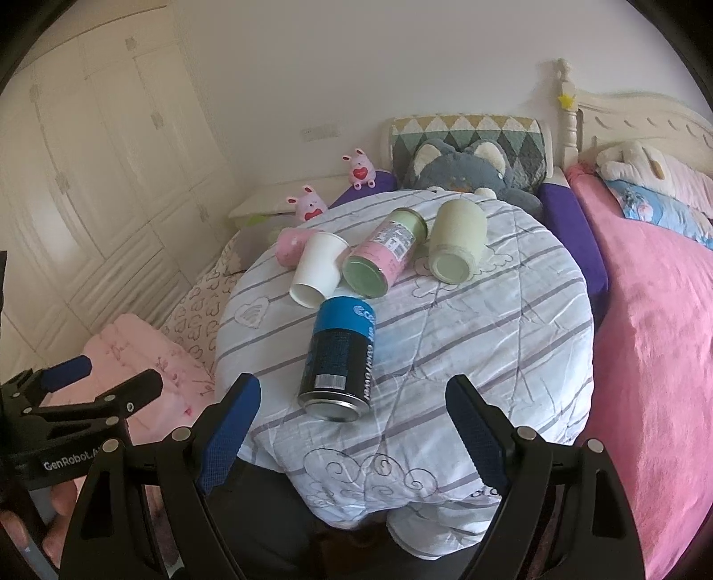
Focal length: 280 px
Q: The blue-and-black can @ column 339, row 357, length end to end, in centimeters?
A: 12
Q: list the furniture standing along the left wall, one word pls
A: wardrobe
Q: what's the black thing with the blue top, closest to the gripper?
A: a can
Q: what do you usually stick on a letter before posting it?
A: a stamp
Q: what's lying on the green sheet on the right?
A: the sheet is pink, not green; pillows are on it
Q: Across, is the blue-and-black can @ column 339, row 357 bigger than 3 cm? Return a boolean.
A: true
